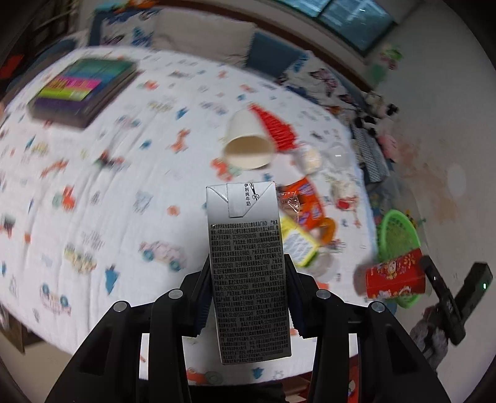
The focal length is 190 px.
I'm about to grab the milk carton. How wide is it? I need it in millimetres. 40 millimetres
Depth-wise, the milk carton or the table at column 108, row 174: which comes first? The milk carton
